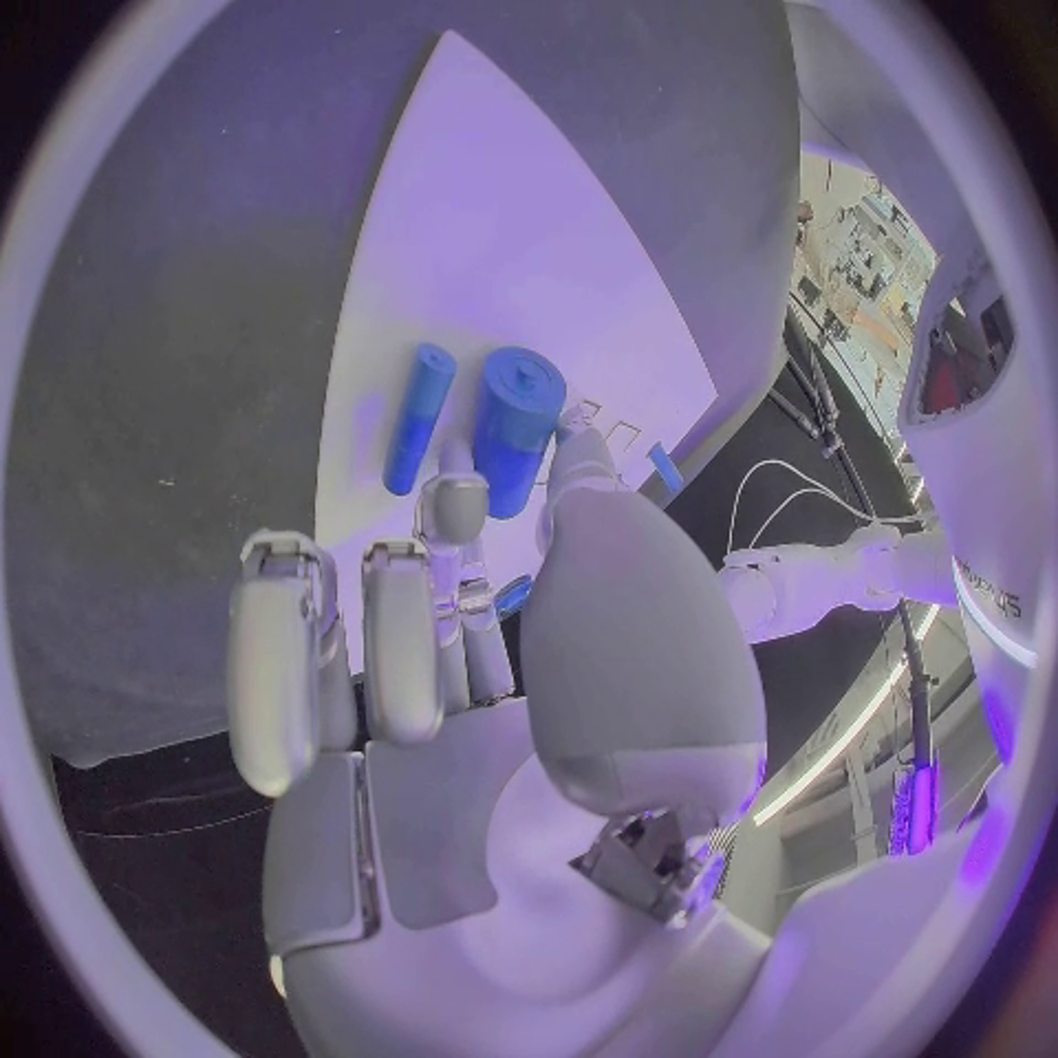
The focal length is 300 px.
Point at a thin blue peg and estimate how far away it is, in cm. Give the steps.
Position in the image: (415, 417)
Edge pixels: (392, 493), (440, 349)
Apparent span = √((440 − 392)² + (493 − 349)²) = 152 px
Real span ≈ 5.1 cm
Depth = focal length × real span ÷ apparent span = 300 × 5.1 ÷ 152 = 10.1 cm
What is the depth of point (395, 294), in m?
0.074
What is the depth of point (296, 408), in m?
0.081
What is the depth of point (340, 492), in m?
0.115
